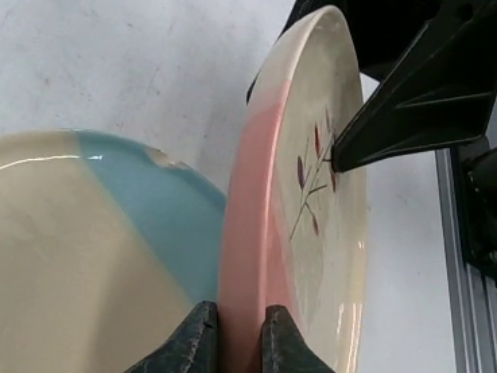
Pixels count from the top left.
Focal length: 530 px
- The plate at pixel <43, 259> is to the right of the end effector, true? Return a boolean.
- false
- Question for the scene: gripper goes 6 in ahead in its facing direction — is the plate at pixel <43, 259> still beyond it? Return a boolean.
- false
